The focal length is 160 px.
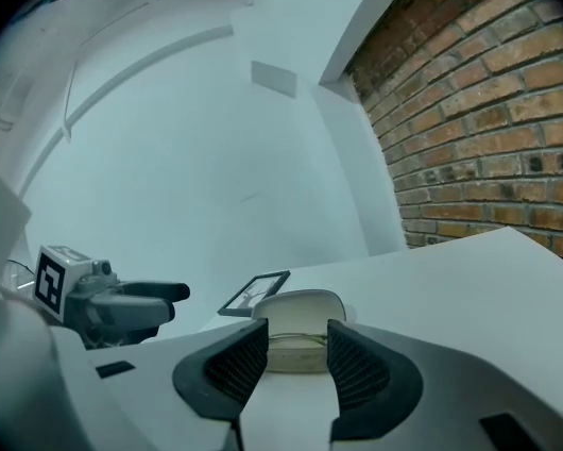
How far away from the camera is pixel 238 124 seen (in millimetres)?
658

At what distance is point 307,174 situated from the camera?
0.696 meters

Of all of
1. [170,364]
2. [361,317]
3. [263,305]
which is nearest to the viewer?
[170,364]

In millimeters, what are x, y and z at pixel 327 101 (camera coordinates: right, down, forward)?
(178, -506, 553)

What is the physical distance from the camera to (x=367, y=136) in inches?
22.26

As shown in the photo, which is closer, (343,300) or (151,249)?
(343,300)

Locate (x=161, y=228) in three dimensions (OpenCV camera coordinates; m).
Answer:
(-0.537, 0.004, 0.637)

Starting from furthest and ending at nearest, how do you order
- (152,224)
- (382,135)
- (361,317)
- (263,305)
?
(152,224) → (382,135) → (263,305) → (361,317)

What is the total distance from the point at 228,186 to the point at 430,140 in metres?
0.745

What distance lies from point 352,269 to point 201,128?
2.699 ft

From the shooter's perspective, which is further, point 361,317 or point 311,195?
point 311,195

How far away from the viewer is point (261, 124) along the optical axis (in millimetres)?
668

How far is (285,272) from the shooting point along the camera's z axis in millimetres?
501

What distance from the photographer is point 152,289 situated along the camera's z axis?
190mm

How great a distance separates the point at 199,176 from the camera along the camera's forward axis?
649 mm

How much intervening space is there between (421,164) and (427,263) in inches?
13.99

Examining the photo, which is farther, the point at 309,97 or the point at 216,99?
the point at 216,99

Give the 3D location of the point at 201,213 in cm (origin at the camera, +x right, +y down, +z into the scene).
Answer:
(-34.3, -5.5, 65.5)

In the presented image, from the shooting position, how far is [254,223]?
68.0 cm

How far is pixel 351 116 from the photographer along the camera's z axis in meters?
0.559

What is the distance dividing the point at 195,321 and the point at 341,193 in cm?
90.6

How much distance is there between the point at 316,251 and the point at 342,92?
2.340ft

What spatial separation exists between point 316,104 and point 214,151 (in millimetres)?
463
